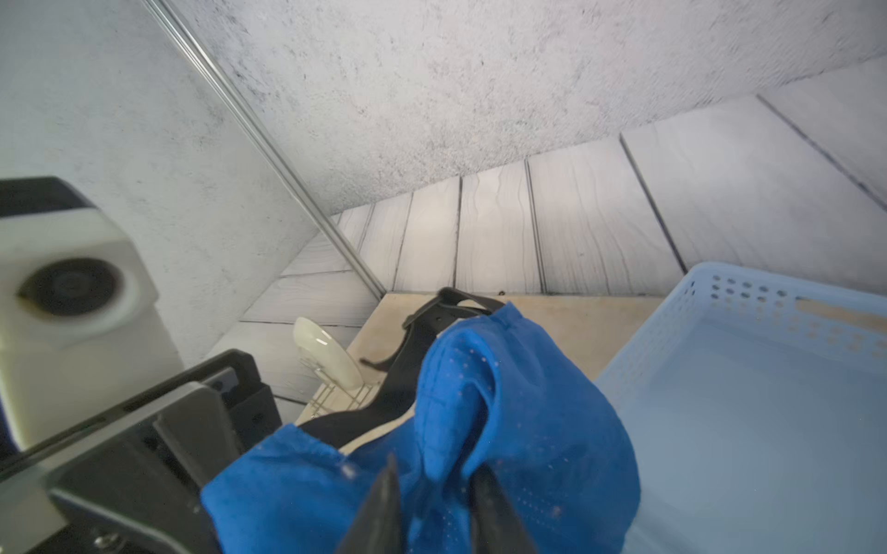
Query: How far from the tips of my gripper is the light blue perforated basket at [744, 385]?
Result: 16.4 in.
